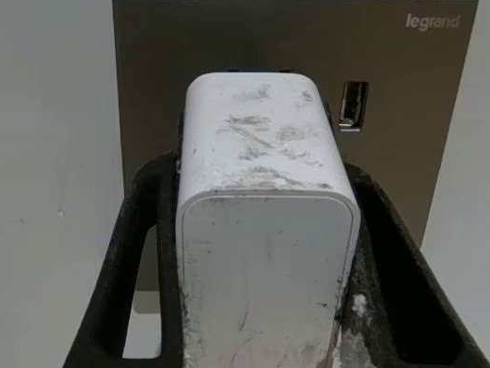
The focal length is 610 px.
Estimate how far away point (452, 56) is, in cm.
15.4
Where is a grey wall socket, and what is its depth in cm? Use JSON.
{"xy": [407, 73], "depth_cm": 15.6}
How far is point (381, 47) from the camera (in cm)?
15.2
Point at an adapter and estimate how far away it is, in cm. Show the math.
Pixel: (267, 251)
Opposite edges: (176, 246), (356, 246)
Apparent size = 356 − 176 = 180 px
Physical size ≈ 2.9 cm
Distance from the camera = focal length × physical size ÷ apparent size = 610 × 2.9 ÷ 180 = 9.8 cm
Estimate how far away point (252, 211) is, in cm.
9.5
